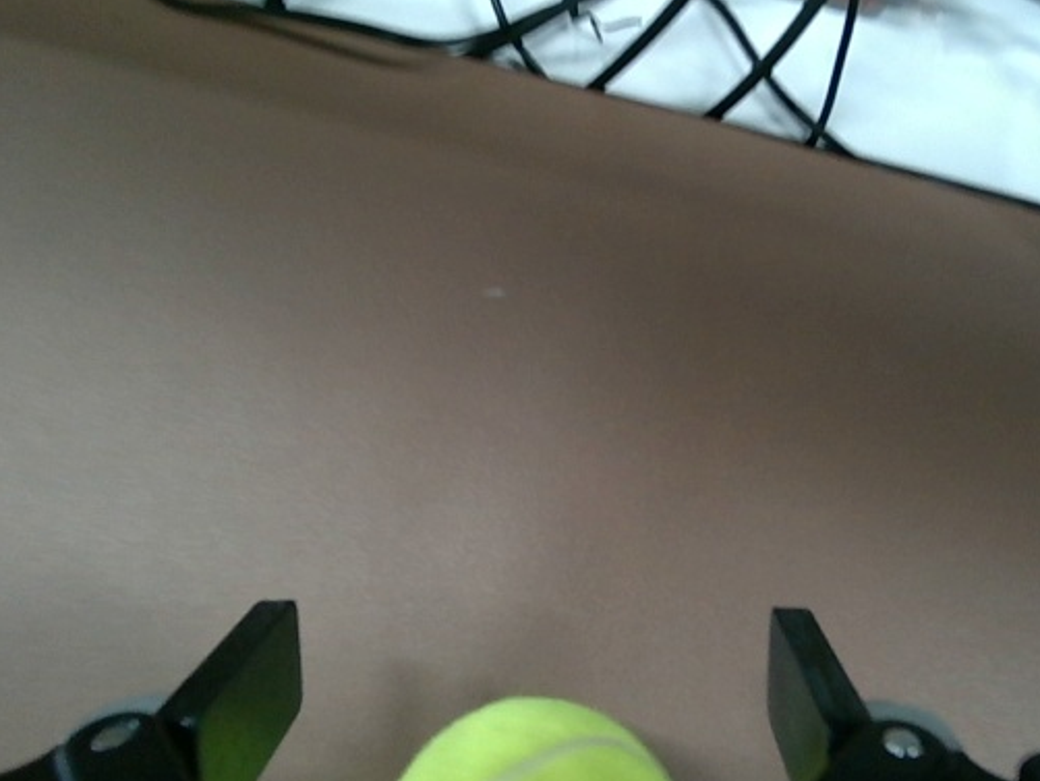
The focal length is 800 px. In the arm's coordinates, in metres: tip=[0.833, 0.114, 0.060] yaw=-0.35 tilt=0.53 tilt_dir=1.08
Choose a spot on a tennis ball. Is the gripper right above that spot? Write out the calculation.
Tennis ball: at (531, 769)
Going straight down, the gripper lands at: (535, 640)
Error right in the image ≈ -0.002 m
Error up in the image ≈ -0.027 m
Image right, in the arm's axes = (cos(yaw), sin(yaw)) = (cos(-0.35), sin(-0.35)) = (0.939, -0.343)
Image up, in the arm's axes = (-sin(yaw), cos(yaw)) = (0.343, 0.939)
Move = error right · image right + error up · image up = -0.002 · (0.939, -0.343) + (-0.027) · (0.343, 0.939) = (-0.011, -0.025) m
Target = tip + move = (0.833, 0.114) + (-0.011, -0.025) = (0.822, 0.089) m
Distance to move = √((-0.011)² + (-0.025)²) = 0.027 m
Lined up (within 0.02 m)? 0.027 ≥ 0.02, so no
